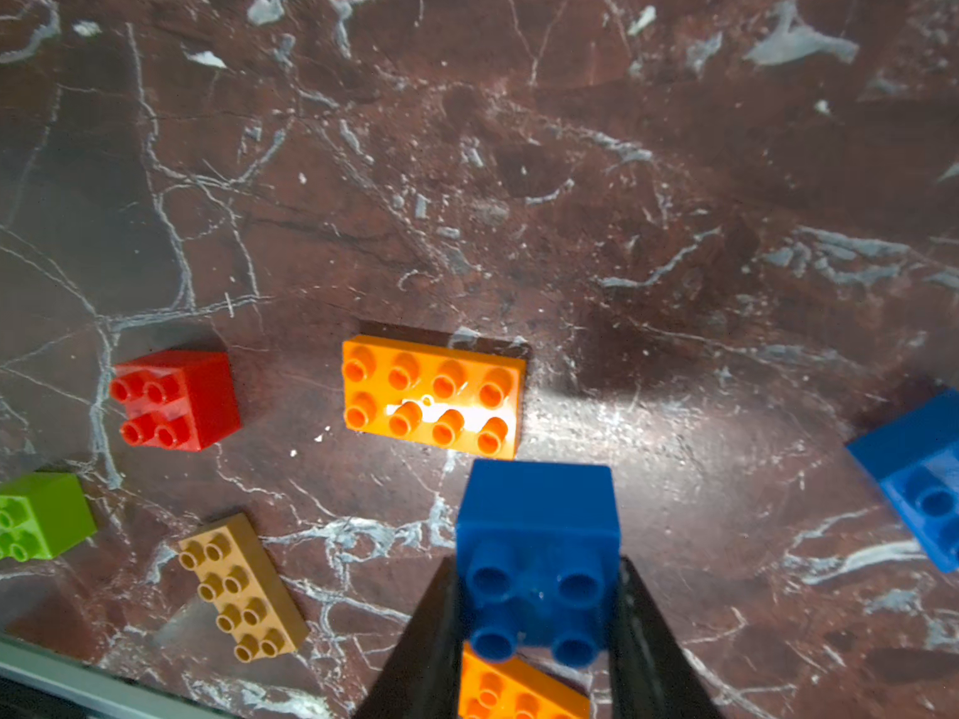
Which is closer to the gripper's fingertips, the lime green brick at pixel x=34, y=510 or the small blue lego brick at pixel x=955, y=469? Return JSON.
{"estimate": "small blue lego brick"}
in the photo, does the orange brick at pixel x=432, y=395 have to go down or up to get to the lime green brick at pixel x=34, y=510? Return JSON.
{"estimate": "down"}
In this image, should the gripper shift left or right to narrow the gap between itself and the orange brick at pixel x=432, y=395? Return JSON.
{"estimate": "left"}
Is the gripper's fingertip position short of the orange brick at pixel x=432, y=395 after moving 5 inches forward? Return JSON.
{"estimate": false}
